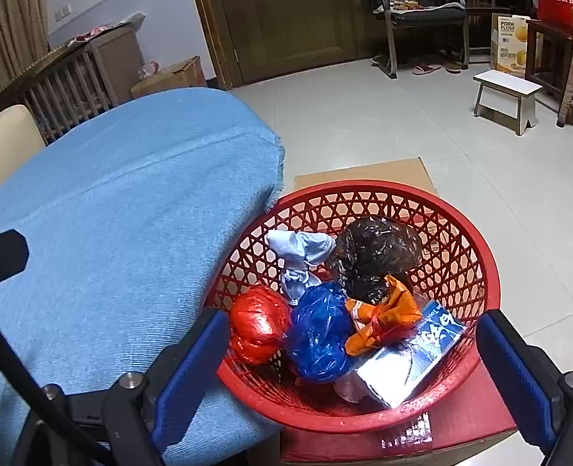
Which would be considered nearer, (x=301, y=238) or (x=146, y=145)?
(x=301, y=238)

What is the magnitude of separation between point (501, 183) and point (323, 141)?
2.796ft

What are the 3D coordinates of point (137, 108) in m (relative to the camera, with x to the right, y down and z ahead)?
(-0.329, -0.255, 0.629)

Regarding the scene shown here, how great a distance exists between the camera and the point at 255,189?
12.00 inches

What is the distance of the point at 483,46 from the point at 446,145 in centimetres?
146.7

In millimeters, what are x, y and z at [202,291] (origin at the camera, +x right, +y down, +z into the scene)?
(-60, 41, 228)

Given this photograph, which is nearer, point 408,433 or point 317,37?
point 408,433

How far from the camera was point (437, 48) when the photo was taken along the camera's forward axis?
7.166ft

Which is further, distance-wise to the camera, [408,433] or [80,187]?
[80,187]

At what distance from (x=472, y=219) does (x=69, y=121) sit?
2.508 m

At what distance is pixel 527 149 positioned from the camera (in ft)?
3.712

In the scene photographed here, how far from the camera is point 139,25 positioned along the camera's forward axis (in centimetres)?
207.9

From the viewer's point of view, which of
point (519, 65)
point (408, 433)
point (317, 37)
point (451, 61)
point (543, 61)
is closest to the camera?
point (408, 433)

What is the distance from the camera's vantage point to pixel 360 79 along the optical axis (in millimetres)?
2077

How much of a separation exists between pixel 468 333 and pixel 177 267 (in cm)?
22.3

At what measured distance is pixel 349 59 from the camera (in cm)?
242.4

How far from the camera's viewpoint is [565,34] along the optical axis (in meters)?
0.930

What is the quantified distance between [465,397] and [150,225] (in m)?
0.342

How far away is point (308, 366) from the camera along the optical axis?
9.88 inches

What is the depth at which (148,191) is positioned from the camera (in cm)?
33.6

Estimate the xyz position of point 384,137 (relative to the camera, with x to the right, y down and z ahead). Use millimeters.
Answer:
(447, -446, 1457)

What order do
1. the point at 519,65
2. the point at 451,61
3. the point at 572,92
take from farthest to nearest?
the point at 451,61, the point at 519,65, the point at 572,92

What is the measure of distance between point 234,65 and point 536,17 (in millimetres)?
2302
